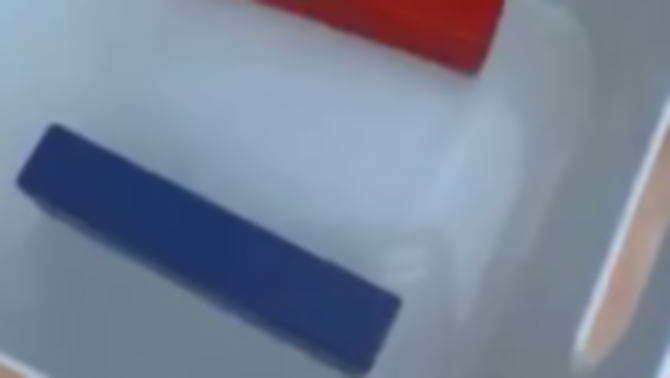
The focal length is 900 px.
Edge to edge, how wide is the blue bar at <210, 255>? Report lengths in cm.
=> Close to 1.8 centimeters.
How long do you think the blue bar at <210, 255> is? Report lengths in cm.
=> 8.3 centimeters, roughly.
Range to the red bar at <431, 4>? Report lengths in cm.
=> 19.4 centimeters from the camera.
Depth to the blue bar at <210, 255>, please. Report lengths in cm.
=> Roughly 18.4 centimeters.
